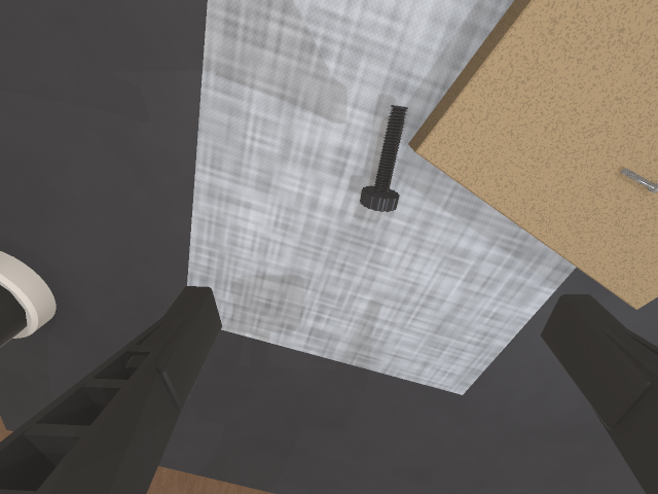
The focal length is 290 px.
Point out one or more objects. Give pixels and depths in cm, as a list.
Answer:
- box (563,133): 14.9 cm
- bolt (380,191): 18.1 cm

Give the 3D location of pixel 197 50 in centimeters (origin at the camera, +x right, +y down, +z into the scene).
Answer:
(-7.4, -11.1, 16.6)

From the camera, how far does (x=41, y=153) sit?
0.667 ft

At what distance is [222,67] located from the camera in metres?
0.169

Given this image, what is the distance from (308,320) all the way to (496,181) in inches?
7.02

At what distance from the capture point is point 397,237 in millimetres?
213

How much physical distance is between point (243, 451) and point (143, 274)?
0.919ft

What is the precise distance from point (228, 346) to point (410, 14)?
0.290 metres

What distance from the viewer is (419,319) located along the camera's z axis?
0.250 m

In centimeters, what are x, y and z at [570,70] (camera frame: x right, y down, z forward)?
(11.2, -8.2, 13.6)

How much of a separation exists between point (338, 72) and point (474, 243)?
14.5 cm

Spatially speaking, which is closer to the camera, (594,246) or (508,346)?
(594,246)

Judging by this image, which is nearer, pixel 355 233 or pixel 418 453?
pixel 355 233

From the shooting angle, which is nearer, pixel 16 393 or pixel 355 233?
pixel 355 233

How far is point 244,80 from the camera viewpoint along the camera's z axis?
6.74 inches

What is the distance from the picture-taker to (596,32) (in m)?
0.129

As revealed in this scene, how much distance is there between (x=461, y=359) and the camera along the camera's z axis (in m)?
0.269

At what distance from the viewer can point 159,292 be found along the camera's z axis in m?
0.258
